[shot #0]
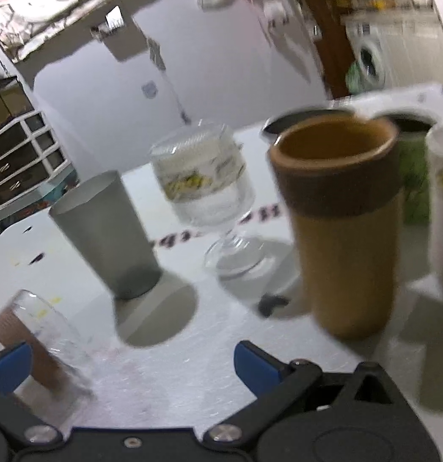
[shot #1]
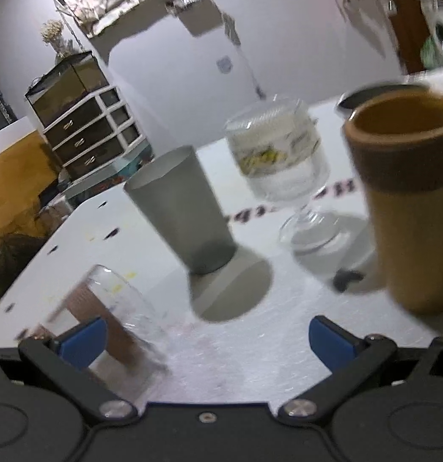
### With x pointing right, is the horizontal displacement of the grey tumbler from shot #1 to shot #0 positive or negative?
negative

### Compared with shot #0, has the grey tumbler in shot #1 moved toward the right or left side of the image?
right

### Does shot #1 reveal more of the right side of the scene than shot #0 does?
no

